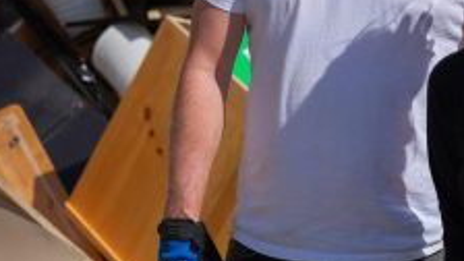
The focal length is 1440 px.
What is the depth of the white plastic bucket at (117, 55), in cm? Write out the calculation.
Endpoints: (139, 23), (107, 83)
Physical span ≈ 27.3 cm
Apparent span = √((139 - 107)² + (83 - 23)²) = 68 px
Depth = focal length · physical span / apparent span = 1440 · 27.3 / 68 = 578.1 cm
